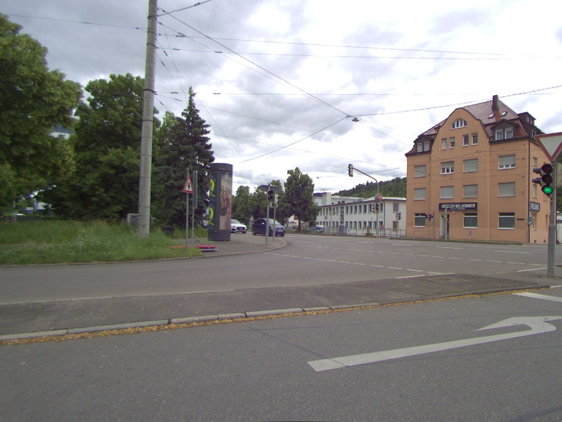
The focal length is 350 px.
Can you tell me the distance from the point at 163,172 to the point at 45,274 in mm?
19028

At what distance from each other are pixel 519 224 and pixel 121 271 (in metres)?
43.1

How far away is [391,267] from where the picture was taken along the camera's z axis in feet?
33.9

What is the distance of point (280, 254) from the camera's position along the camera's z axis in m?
14.6

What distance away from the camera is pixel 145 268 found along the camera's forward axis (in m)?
10.4

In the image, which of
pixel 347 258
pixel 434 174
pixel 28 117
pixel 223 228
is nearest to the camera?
pixel 347 258

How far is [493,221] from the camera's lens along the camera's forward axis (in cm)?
4079

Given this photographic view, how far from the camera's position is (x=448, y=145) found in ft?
149

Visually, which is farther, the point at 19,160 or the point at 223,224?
the point at 223,224

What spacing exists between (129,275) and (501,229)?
43.3 m

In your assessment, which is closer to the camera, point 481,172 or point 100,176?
point 100,176

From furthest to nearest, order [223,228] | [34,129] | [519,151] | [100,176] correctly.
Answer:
[519,151] → [100,176] → [223,228] → [34,129]

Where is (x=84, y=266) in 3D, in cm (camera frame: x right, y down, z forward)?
(-612, 166, 1112)

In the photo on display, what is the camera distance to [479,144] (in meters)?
42.2

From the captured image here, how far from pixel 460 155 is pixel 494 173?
4.74 metres

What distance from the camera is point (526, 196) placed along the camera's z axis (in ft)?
129

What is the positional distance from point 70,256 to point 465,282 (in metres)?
12.6

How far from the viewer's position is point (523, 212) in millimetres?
38452

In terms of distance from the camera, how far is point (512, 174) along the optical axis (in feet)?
129

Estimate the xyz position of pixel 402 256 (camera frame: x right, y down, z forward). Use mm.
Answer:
(4723, 1695, 13230)

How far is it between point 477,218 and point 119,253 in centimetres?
4198

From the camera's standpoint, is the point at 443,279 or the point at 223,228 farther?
the point at 223,228

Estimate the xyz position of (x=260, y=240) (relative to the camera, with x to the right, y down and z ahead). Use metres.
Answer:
(-1.24, 1.75, 21.23)
